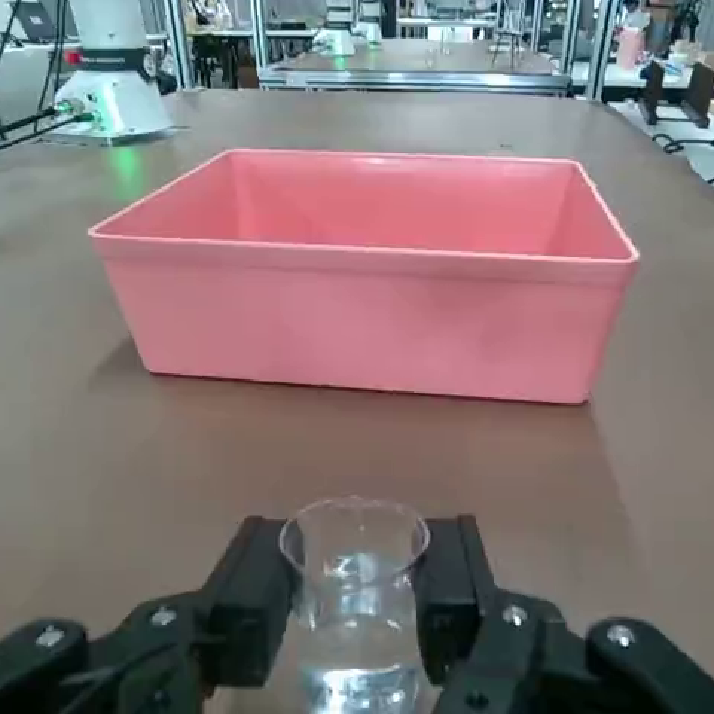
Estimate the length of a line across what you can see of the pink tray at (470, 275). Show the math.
Real size ~ 30.4 cm
Edge pixels: (97, 249), (625, 286)
Size in the image = sqrt((625 - 97)**2 + (286 - 249)**2) = 529 px
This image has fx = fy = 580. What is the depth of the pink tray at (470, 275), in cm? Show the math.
Distance from the camera = focal length * real size / size in the image = 580 * 30.4 / 529 = 33.3 cm
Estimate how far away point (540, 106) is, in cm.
145.2
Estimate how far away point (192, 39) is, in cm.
508.9
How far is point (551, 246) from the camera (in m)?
0.54
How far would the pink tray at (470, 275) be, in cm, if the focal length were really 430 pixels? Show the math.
Distance from the camera = focal length * real size / size in the image = 430 * 30.4 / 529 = 24.7 cm
